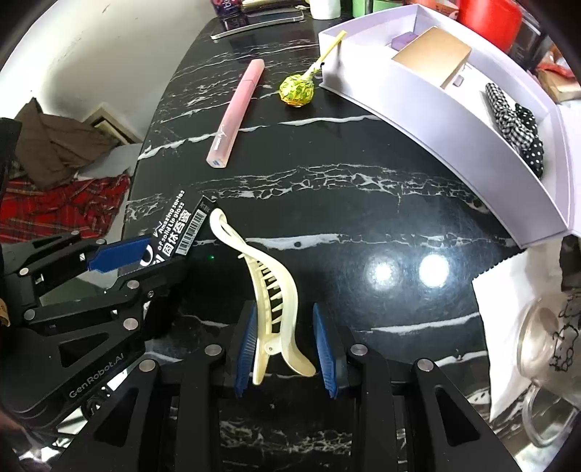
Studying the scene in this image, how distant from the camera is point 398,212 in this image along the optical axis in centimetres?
12.9

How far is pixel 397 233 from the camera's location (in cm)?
12.7

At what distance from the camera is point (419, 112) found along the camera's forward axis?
0.109 meters

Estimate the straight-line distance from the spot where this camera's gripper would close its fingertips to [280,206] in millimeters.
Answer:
65

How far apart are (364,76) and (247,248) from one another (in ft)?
0.473

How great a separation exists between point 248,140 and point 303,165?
51mm

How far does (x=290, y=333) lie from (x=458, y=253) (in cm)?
12.0

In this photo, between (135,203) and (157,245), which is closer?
(157,245)

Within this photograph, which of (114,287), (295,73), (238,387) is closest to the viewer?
(238,387)

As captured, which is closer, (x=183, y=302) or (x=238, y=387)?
(x=238, y=387)

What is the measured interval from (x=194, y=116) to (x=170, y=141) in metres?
0.034

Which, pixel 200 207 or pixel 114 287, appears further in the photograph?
pixel 200 207

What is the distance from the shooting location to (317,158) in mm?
145

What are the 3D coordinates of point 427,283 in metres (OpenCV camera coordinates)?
(0.088, 0.023, 0.118)

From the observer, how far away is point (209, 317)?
0.137 m

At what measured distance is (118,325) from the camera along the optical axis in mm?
70

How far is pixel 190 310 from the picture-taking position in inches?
5.53

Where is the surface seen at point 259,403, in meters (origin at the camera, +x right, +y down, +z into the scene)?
(-0.017, 0.103, 0.121)

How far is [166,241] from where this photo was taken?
5.25 inches

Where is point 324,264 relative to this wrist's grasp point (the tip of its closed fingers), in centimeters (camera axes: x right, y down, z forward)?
(2.2, -2.6, 0.2)

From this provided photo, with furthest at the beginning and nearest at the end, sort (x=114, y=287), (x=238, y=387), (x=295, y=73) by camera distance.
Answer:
(x=295, y=73) → (x=114, y=287) → (x=238, y=387)

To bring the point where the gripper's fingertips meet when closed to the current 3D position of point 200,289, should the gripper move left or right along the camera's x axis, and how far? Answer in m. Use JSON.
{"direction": "left", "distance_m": 0.059}

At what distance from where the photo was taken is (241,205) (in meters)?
0.148

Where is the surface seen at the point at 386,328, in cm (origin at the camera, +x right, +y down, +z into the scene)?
(6.0, 4.8, 11.8)

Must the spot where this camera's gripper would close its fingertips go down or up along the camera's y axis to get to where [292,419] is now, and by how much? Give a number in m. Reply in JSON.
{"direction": "down", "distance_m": 0.077}

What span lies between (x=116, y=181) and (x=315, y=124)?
0.687m

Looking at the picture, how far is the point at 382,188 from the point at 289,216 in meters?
0.065
